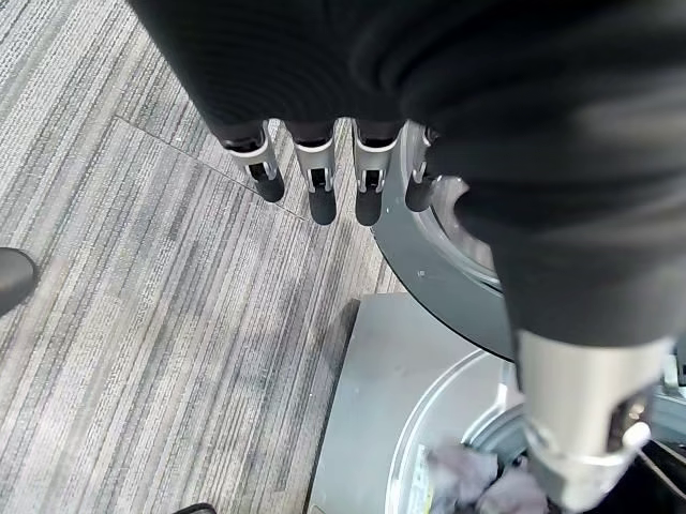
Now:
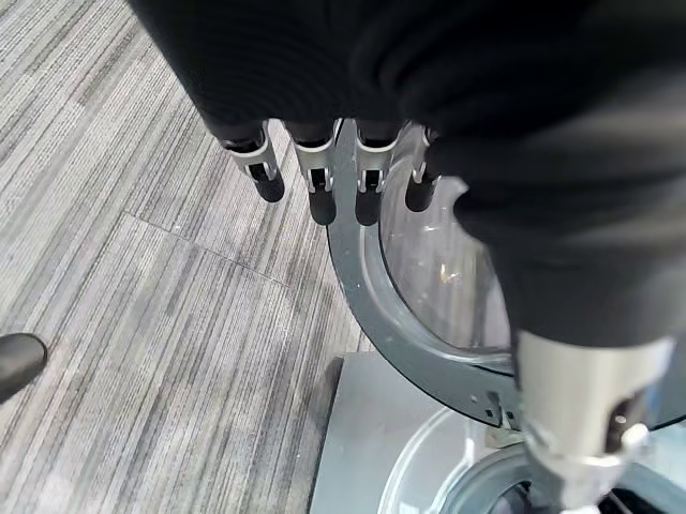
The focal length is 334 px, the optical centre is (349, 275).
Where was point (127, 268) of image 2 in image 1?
[122, 182]
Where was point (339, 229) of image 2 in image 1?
hidden
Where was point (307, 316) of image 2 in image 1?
[322, 253]
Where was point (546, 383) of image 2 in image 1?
on the gripper
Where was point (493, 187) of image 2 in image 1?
on the gripper
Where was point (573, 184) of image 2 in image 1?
on the gripper
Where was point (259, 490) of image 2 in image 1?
[271, 426]
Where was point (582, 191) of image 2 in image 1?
on the gripper
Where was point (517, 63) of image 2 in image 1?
on the gripper
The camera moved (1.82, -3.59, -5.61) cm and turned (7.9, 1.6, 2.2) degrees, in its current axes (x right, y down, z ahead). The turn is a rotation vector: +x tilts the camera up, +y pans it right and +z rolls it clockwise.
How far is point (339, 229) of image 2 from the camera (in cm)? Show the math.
Same point in image 1: hidden, so can't triangulate
Depth by eye ≈ 44.9 cm
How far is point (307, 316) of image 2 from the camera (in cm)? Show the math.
Same point in image 1: (322, 253)
Lens distortion: small
Without the rotation = (322, 253) rotated by (-7.9, -1.6, -2.2) degrees = (313, 300)
Shift in y = 300 - 316 = -16 px
Pixels from centre = 300 - 275 = 25 px
Depth = (focal length · move down - pixels from centre · move ahead) / shift = (334 · (-3.59) - 25 · (-5.61)) / (-16) = (-1199.06 - (-140.25)) / (-16) = -1058.81 / (-16) = 66.2 cm
